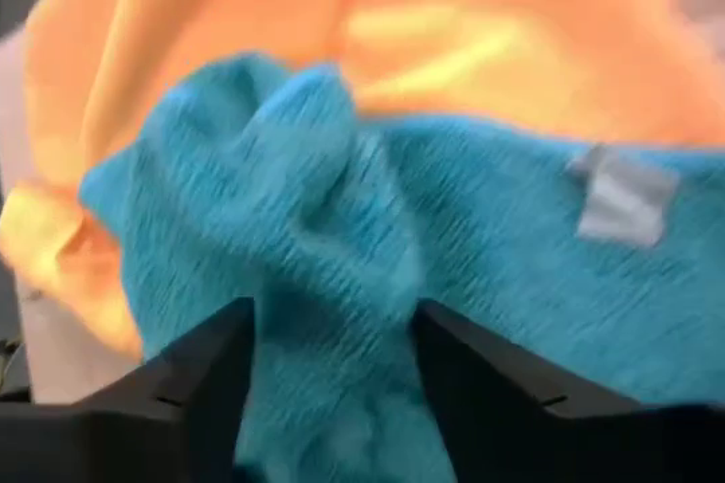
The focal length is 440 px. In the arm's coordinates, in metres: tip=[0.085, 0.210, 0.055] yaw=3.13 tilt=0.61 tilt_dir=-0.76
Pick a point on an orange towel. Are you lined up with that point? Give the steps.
Orange towel: pixel (431, 61)
Spot straight below the gripper: (339, 321)
Offset right in the picture ~ 0.013 m
Offset up in the picture ~ 0.090 m
Picture right, in the arm's axes = (cos(yaw), sin(yaw)) = (cos(3.13), sin(3.13)) = (-1.000, 0.012)
Picture up, in the arm's axes = (-sin(yaw), cos(yaw)) = (-0.012, -1.000)
Move = offset right * picture right + offset up * picture up = 0.013 * (-1.000, 0.012) + 0.090 * (-0.012, -1.000) = (-0.014, -0.090) m
Target = tip + move = (0.085, 0.210) + (-0.014, -0.090) = (0.071, 0.120) m
Distance to move = sqrt((-0.014)**2 + (-0.090)**2) = 0.091 m
Lined up (within 0.02 m)? 0.091 >= 0.02, so no
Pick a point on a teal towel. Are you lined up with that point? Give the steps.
Teal towel: pixel (336, 255)
Spot straight below the gripper: (339, 321)
Offset right in the picture ~ 0.000 m
Offset up in the picture ~ 0.016 m
Picture right, in the arm's axes = (cos(yaw), sin(yaw)) = (cos(3.13), sin(3.13)) = (-1.000, 0.012)
Picture up, in the arm's axes = (-sin(yaw), cos(yaw)) = (-0.012, -1.000)
Move = offset right * picture right + offset up * picture up = 0.000 * (-1.000, 0.012) + 0.016 * (-0.012, -1.000) = (0.000, -0.016) m
Target = tip + move = (0.085, 0.210) + (0.000, -0.016) = (0.085, 0.194) m
Distance to move = sqrt(0.000**2 + (-0.016)**2) = 0.016 m
Lined up (within 0.02 m)? 0.016 < 0.02, so yes
